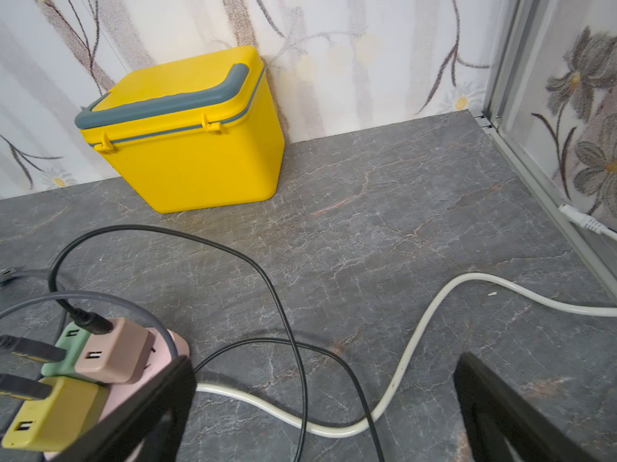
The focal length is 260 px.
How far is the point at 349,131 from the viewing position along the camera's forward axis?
48.3 centimetres

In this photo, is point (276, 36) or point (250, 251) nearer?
point (250, 251)

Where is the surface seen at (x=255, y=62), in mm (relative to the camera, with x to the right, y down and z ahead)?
(-69, -210, 345)

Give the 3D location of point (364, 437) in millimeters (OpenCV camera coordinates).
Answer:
(43, 147, 202)

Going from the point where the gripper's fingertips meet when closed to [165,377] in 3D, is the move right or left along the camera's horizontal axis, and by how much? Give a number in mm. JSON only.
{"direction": "left", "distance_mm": 51}

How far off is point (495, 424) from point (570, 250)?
0.283 meters

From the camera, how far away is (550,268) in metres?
0.243

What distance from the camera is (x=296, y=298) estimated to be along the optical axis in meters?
0.288

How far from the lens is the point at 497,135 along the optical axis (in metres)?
0.373

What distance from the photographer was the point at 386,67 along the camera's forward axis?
414 mm

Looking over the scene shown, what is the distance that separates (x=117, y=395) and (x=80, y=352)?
4.8 cm

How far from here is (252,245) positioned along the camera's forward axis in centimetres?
35.1

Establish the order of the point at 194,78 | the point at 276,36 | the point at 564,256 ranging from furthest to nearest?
1. the point at 276,36
2. the point at 194,78
3. the point at 564,256

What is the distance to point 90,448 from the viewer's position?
0.064m

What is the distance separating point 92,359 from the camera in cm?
21.4

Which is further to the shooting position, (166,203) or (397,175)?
(166,203)

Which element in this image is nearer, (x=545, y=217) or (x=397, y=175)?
(x=545, y=217)

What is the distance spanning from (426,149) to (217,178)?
1.015 ft

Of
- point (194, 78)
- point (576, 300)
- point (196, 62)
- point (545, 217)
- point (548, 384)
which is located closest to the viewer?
point (548, 384)

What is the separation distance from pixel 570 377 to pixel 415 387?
0.114 m

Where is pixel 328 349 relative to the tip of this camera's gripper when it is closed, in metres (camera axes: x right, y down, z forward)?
(0.015, 0.056, 0.151)

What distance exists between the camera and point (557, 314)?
219 millimetres

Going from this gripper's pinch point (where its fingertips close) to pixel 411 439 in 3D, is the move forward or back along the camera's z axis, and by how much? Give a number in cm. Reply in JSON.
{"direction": "forward", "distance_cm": 9.7}

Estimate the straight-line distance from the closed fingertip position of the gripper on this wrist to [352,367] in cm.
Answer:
15.6

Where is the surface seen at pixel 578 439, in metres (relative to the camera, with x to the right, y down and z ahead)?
(0.184, 0.133, 0.173)

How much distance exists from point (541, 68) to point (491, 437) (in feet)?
1.507

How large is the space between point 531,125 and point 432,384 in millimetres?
371
